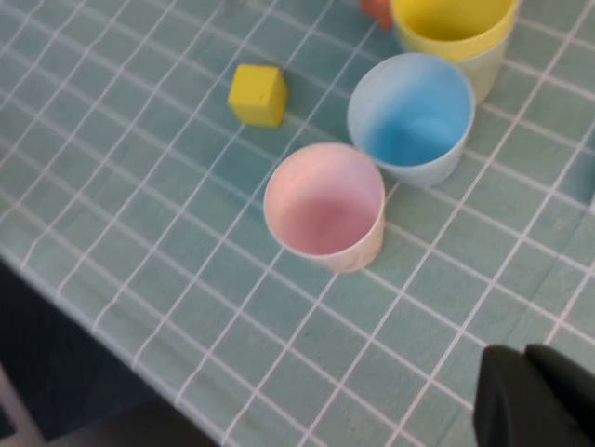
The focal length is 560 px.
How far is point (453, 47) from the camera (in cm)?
35.2
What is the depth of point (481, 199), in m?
0.419
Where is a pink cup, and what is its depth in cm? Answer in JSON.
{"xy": [325, 201], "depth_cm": 42.8}
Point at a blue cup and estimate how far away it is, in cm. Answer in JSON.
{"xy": [412, 112], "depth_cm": 40.9}
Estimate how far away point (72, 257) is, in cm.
50.2
